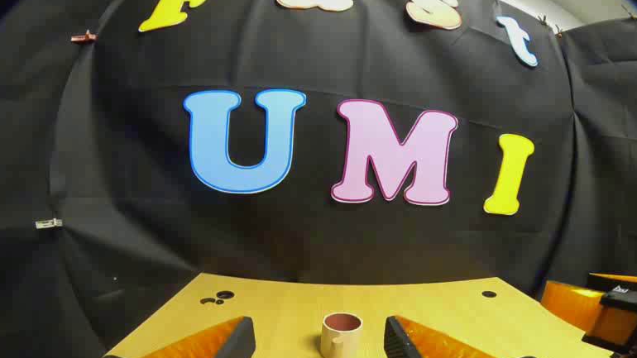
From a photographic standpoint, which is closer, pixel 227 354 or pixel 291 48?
pixel 227 354

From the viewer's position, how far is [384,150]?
696 mm

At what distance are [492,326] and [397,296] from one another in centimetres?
30.2

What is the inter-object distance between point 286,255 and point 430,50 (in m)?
0.834

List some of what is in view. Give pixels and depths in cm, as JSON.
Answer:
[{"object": "empty cup", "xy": [340, 339], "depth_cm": 35.4}]

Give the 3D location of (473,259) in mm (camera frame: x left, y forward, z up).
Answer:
(-525, 744, -295)

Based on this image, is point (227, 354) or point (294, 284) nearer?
point (227, 354)

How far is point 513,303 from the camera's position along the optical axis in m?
0.557

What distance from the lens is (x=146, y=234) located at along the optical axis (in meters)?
0.681

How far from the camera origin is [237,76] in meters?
0.664

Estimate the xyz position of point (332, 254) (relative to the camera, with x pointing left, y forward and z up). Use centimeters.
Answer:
(-3.9, 73.6, -24.6)

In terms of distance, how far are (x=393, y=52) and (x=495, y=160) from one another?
0.493 meters

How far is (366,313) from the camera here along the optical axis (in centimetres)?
57.8

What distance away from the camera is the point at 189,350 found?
8.8 centimetres

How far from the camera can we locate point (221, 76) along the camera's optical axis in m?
0.660

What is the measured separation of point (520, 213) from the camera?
28.63 inches

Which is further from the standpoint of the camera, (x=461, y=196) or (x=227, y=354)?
(x=461, y=196)

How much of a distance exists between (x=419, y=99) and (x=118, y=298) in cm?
113.8
